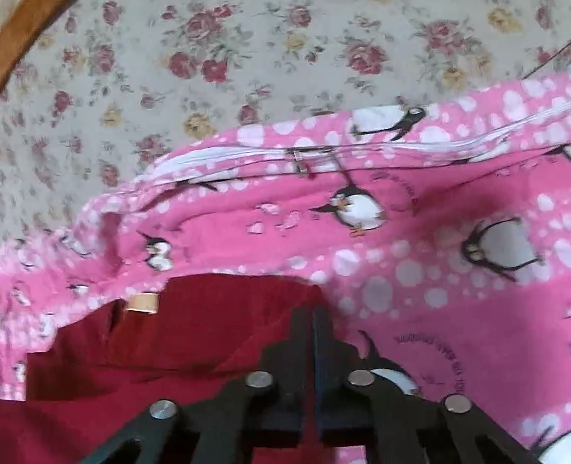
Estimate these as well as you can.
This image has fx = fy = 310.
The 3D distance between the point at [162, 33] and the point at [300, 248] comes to eight inches.
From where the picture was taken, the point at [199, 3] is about eight inches away.
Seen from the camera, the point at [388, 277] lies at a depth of seven inches.
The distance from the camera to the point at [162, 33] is eight inches.
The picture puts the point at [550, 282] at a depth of five inches.
